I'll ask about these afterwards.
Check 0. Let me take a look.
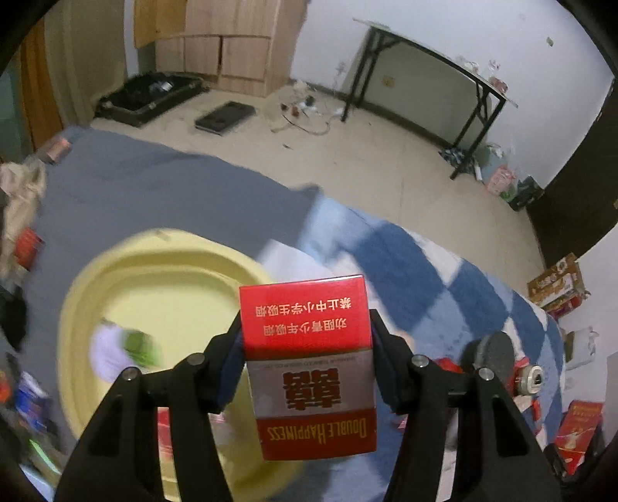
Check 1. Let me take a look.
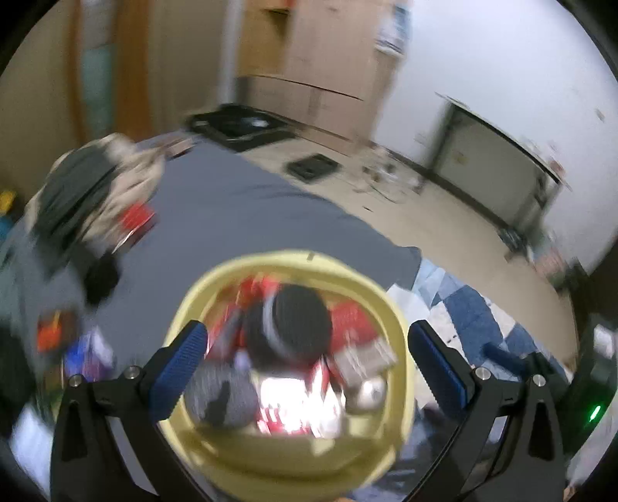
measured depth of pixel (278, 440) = 18.3 cm.
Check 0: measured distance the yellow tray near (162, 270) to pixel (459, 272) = 37.5 cm.
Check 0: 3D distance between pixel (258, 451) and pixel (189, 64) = 205.1 cm.
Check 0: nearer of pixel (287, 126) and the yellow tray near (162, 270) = The yellow tray near (162, 270).
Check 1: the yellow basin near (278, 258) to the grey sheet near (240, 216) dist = 12.2 cm.
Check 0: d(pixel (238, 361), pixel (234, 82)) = 180.8 cm.
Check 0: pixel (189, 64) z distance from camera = 118.6 cm.
